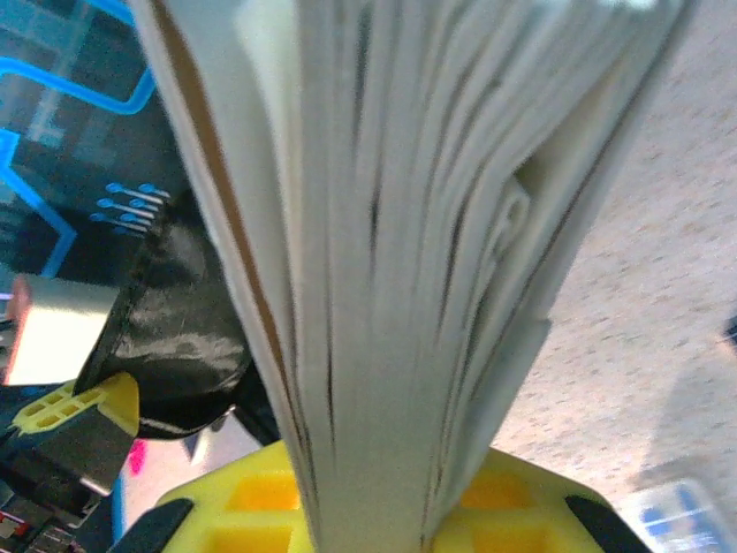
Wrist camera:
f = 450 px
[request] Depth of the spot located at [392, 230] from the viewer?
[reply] Around 4.9 cm.
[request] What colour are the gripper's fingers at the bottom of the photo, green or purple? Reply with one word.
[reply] Yellow
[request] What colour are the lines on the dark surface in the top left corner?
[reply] The lines are bright blue.
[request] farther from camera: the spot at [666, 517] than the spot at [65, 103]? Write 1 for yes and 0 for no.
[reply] 0
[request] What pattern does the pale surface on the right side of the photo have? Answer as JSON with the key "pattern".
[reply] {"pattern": "speckled"}
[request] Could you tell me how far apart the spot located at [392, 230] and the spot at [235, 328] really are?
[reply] Around 30.1 cm.
